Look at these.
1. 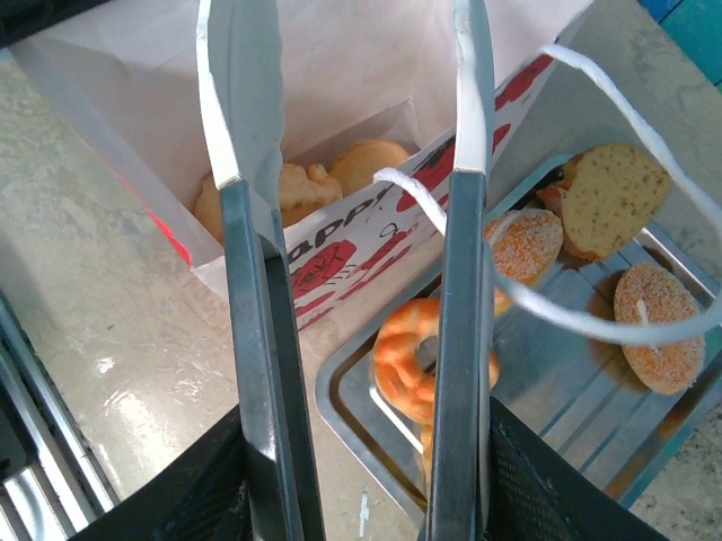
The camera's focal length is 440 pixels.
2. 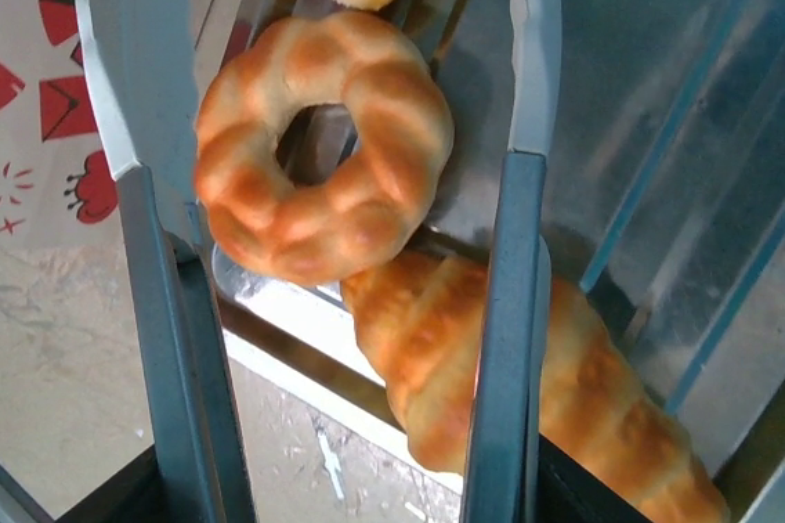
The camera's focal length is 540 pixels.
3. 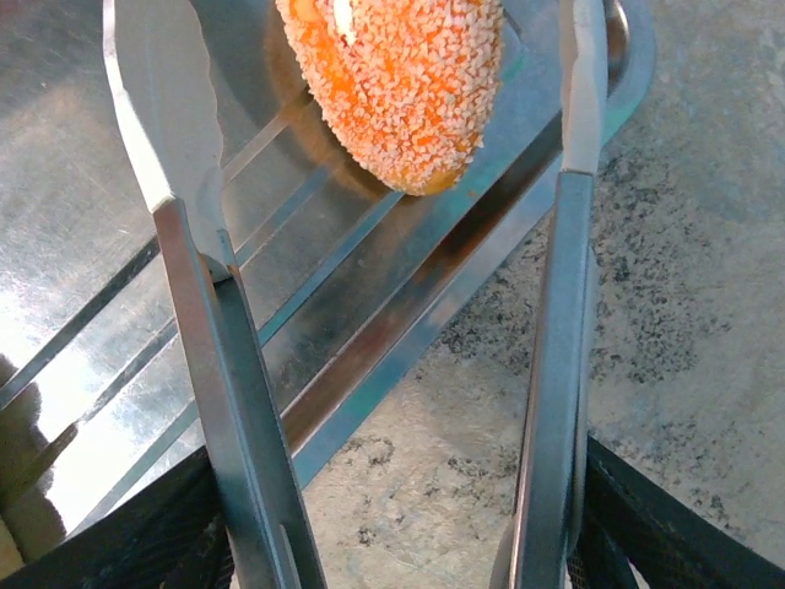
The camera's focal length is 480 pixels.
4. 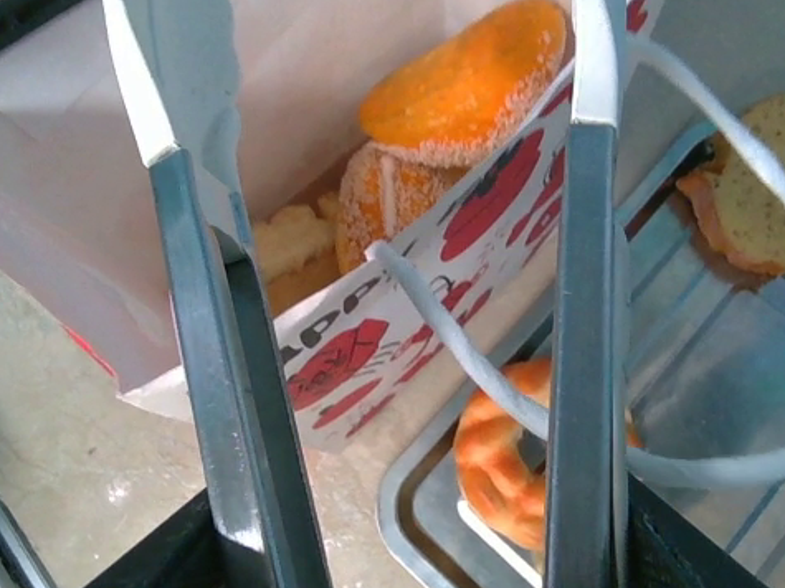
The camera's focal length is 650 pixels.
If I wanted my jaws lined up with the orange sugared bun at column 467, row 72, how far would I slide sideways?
Right 0.7 inches.
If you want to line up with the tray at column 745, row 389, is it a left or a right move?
Right.
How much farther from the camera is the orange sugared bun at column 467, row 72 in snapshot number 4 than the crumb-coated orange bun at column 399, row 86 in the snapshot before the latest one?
5.8 inches.
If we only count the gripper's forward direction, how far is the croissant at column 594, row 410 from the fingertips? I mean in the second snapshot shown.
2.3 inches.
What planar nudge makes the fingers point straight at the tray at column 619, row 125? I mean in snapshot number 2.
Right 3.7 inches; up 1.3 inches.
